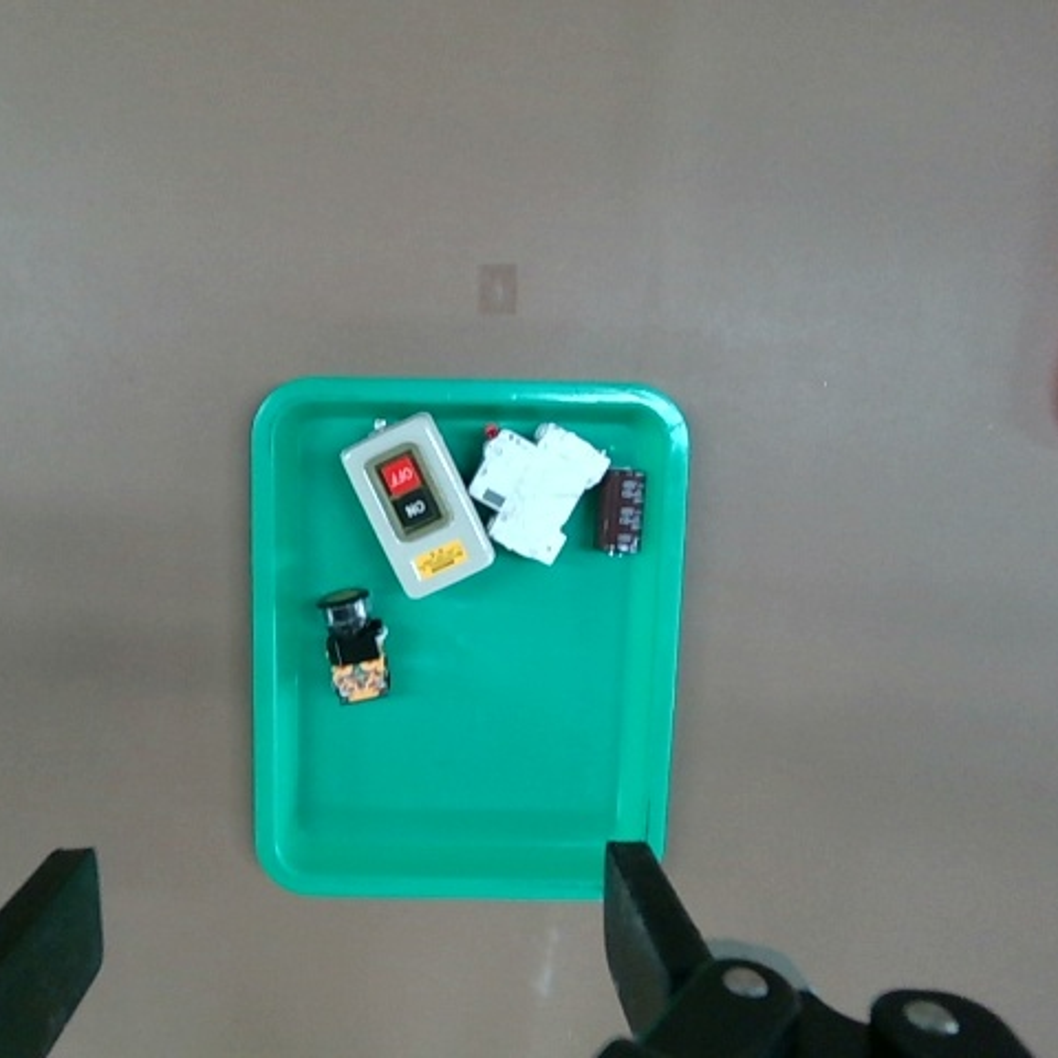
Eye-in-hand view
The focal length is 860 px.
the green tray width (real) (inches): 10.3
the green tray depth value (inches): 22.3
